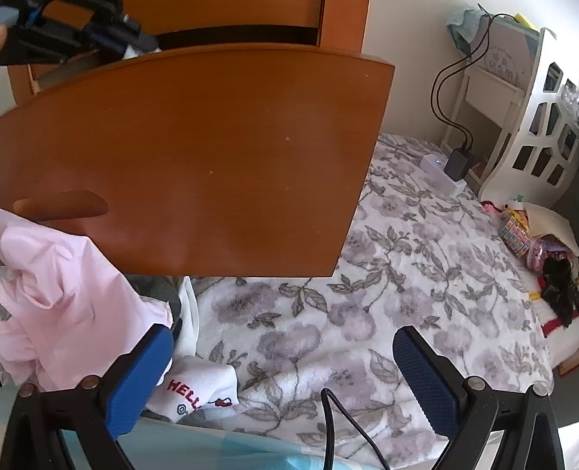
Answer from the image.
camera to the spot at (326,97) distance pls
Give it in m.
=> Maybe 0.096 meters.
Which one is closer up, the spot at (192,295) or the spot at (190,125)?
=> The spot at (190,125), by the look of it.
What's nearer the camera in this picture, the spot at (190,182) or the spot at (119,365)?
=> the spot at (119,365)
